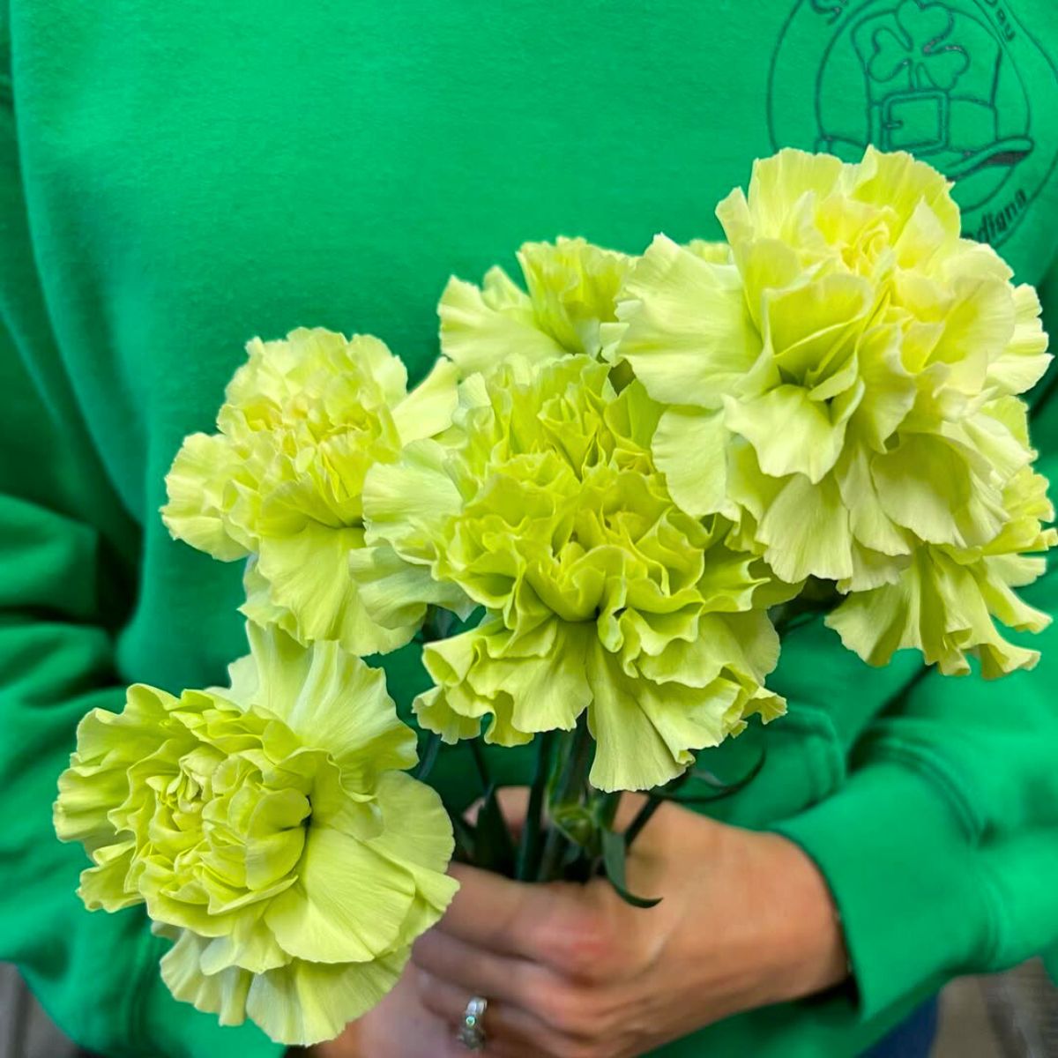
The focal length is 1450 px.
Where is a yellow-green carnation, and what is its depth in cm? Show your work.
Location: (577, 577)
Edge pixels: (462, 387), (700, 746)
Size in pixels = sqrt((700 - 462)^2 + (746 - 387)^2) = 431 px
Actual size ≈ 7.9 cm
Distance = focal length * actual size / size in pixels = 1450 * 7.9 / 431 = 26.6 cm
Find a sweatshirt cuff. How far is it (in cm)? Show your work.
Location: (896, 882)
Edge pixels: (862, 769), (926, 987)
Size in pixels = sqrt((926 - 862)^2 + (987 - 769)^2) = 227 px
Actual size ≈ 7.0 cm
Distance = focal length * actual size / size in pixels = 1450 * 7.0 / 227 = 44.7 cm
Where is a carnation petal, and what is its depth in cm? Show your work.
Location: (686, 326)
Edge pixels: (656, 237), (711, 406)
Size in pixels = sqrt((711 - 656)^2 + (406 - 237)^2) = 178 px
Actual size ≈ 3.3 cm
Distance = focal length * actual size / size in pixels = 1450 * 3.3 / 178 = 26.9 cm
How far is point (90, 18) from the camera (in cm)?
39.9
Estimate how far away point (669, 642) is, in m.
0.26
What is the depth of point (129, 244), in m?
0.40
